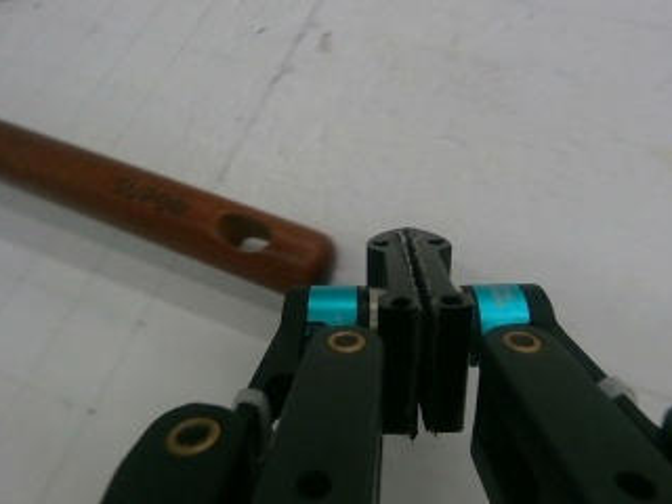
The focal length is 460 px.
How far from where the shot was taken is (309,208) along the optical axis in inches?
5.28

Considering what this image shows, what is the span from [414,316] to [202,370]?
68 mm

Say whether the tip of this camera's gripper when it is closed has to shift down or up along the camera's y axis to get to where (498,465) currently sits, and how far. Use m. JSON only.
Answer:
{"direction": "down", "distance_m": 0.025}

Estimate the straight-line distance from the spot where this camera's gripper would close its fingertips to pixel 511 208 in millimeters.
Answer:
44

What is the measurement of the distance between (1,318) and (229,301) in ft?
0.207

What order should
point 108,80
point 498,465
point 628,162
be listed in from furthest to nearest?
1. point 108,80
2. point 628,162
3. point 498,465

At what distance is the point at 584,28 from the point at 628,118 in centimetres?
4.2

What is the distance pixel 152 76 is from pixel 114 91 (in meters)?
0.014

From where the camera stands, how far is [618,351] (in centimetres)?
11.0

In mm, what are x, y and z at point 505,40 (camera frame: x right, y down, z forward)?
(60, -74, 157)

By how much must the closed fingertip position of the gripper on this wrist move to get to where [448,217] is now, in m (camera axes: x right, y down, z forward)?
(0.018, -0.016, 0.017)

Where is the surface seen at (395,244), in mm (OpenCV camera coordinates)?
(12, -2, 92)

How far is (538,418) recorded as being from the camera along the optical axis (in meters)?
0.052

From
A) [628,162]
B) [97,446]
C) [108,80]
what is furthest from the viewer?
[108,80]

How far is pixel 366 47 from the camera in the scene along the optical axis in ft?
0.528

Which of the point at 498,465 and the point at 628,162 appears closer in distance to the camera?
the point at 498,465

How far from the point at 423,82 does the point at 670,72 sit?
82 millimetres

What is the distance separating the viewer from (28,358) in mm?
122

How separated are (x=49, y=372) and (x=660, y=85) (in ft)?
0.658

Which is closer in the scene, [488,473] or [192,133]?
[488,473]

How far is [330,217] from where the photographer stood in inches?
5.22

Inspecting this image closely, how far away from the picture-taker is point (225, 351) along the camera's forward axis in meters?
0.119

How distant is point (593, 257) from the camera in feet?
0.396

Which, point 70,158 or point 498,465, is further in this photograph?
point 70,158

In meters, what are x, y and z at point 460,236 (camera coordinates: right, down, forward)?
(0.035, -0.004, 0.126)

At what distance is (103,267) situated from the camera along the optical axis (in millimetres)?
132

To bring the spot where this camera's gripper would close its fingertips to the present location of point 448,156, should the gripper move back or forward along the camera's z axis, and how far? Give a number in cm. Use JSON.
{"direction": "forward", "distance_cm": 2.6}
